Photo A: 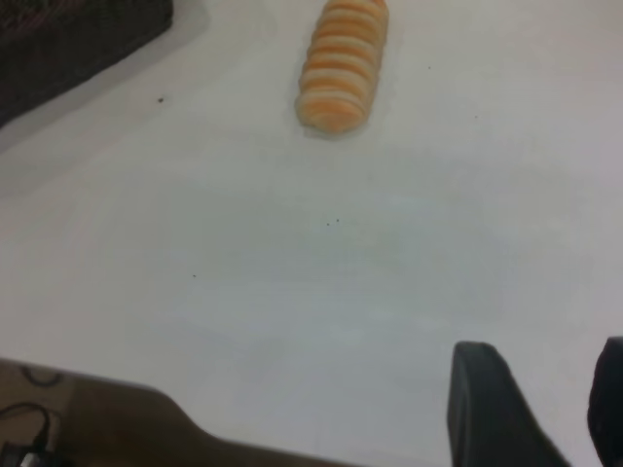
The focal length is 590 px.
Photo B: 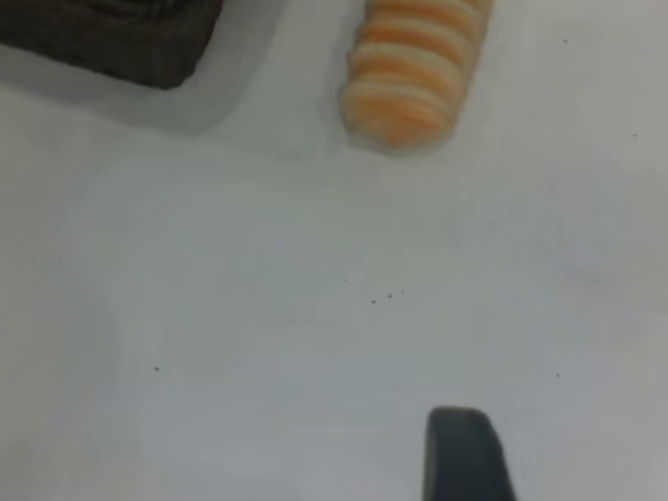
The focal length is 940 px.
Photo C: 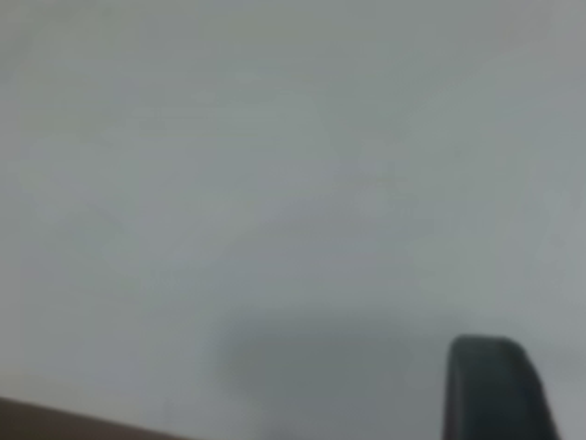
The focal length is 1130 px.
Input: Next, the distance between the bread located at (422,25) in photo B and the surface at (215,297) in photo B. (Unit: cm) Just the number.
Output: 17.2
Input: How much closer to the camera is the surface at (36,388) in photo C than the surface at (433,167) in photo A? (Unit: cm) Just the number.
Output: 6.6
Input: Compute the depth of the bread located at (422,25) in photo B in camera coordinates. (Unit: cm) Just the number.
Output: 47.5
